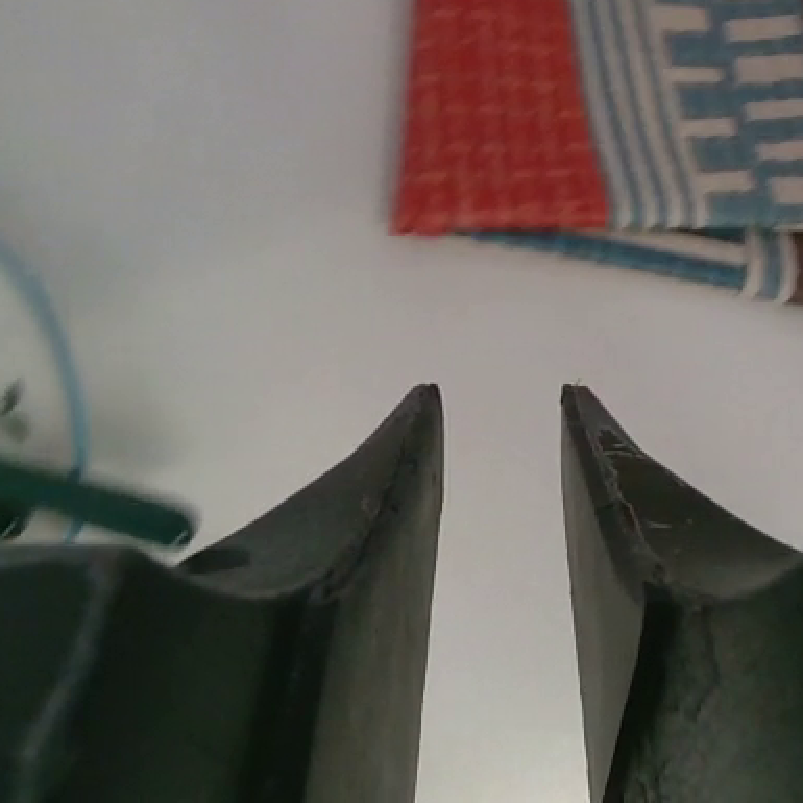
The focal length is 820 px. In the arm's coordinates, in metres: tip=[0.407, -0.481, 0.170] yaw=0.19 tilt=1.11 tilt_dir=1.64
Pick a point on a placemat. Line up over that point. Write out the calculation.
Placemat: at (633, 88)
Where the gripper would land: (411, 443)
Offset right in the picture ≈ 0.086 m
Offset up in the picture ≈ 0.141 m
Picture right, in the arm's axes = (cos(yaw), sin(yaw)) = (cos(0.19), sin(0.19)) = (0.982, 0.189)
Picture up, in the arm's axes = (-sin(yaw), cos(yaw)) = (-0.189, 0.982)
Move = offset right · picture right + offset up · picture up = 0.086 · (0.982, 0.189) + 0.141 · (-0.189, 0.982) = (0.058, 0.155) m
New position = tip + move = (0.407, -0.481) + (0.058, 0.155) = (0.465, -0.326) m
Length of the move = √(0.058² + 0.155²) = 0.165 m
Lined up to begin with (within 0.02 m)? 0.165 ≥ 0.02, so no
